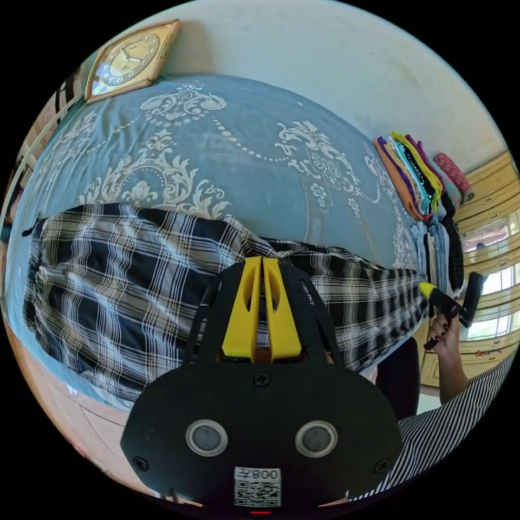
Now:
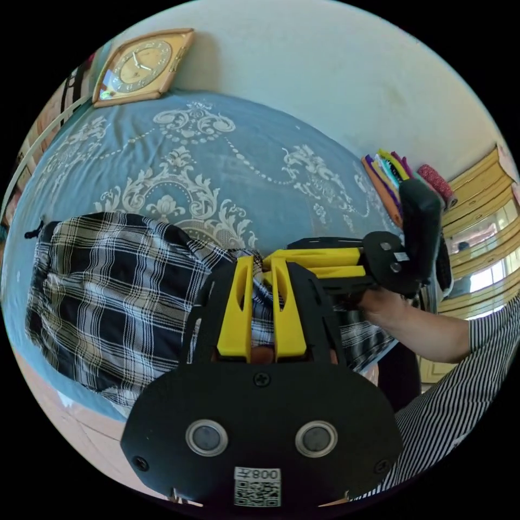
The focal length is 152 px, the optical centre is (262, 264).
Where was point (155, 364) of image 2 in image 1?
[123, 352]
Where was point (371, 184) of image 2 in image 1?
[384, 167]
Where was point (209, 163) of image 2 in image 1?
[190, 143]
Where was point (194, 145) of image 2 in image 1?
[177, 127]
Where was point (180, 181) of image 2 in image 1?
[156, 165]
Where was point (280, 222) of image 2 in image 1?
[266, 203]
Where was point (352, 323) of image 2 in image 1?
[347, 325]
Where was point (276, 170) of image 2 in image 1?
[268, 146]
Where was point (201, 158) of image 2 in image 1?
[182, 139]
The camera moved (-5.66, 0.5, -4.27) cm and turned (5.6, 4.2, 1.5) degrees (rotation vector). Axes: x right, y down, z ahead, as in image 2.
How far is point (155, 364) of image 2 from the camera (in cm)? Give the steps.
In image 1: (123, 352)
Lens distortion: too large to triangulate
Depth ≈ 15.4 cm
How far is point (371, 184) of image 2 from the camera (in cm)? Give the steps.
In image 1: (384, 167)
Lens distortion: too large to triangulate
Depth ≈ 72.2 cm
